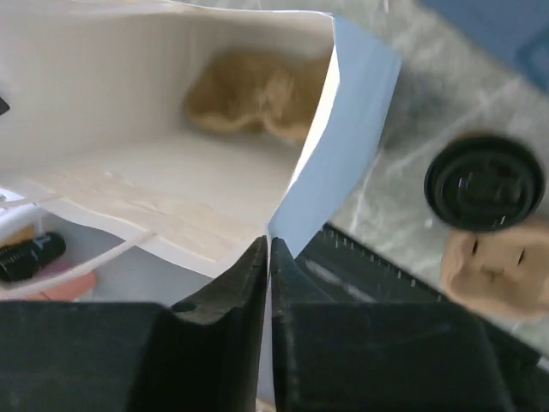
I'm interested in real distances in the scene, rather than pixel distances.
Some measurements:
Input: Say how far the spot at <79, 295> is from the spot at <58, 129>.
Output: Approximately 632 mm
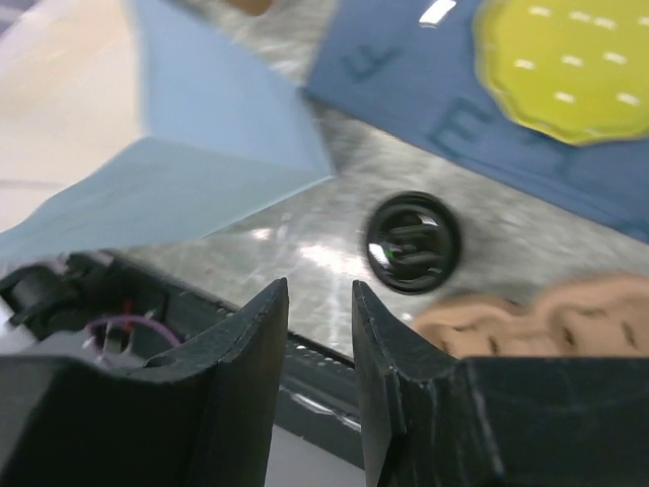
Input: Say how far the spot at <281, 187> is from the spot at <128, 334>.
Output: Approximately 364 mm
